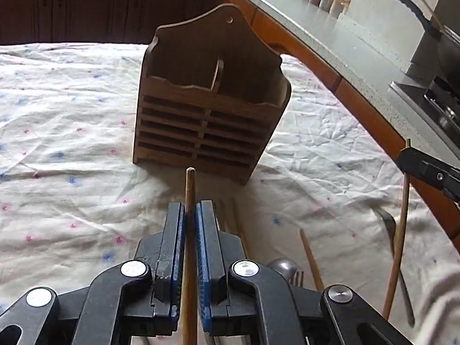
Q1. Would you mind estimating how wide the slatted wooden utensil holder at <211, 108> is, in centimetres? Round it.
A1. 15 centimetres

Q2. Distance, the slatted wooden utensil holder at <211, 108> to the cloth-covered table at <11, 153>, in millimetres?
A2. 235 millimetres

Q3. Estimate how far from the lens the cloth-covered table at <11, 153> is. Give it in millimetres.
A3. 319 millimetres

